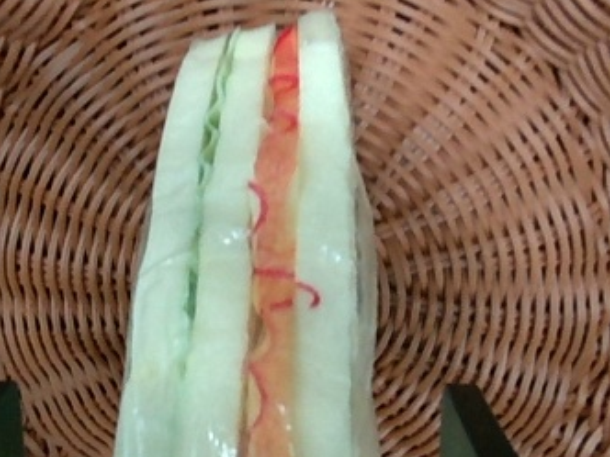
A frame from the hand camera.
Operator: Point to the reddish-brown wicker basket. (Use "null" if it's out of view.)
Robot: (579, 177)
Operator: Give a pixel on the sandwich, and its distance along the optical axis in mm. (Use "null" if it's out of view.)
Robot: (252, 342), 147 mm
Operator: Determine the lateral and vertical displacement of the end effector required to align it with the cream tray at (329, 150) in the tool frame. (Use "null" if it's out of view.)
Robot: null
